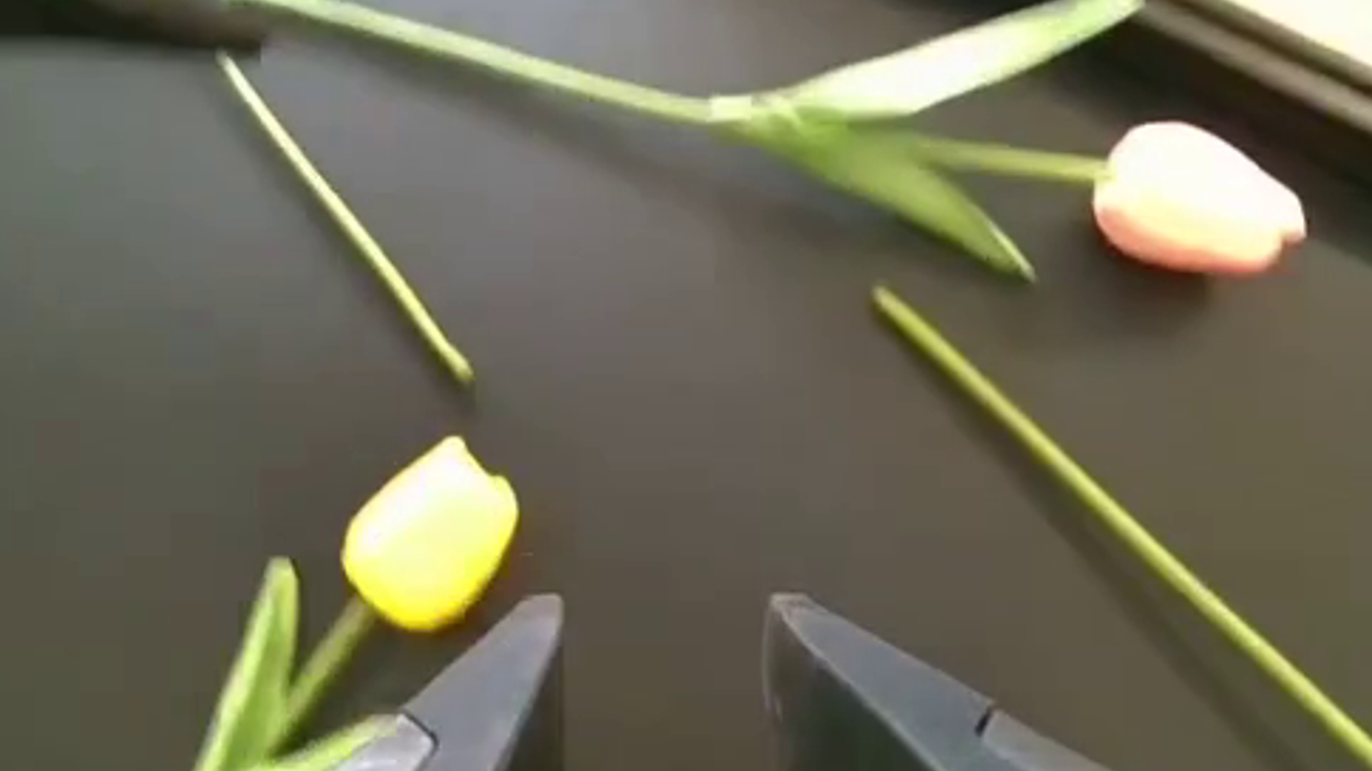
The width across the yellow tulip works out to 4.4 cm.
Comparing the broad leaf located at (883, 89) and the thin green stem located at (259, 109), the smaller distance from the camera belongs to the broad leaf.
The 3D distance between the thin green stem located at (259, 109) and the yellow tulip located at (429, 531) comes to 17.7 cm.
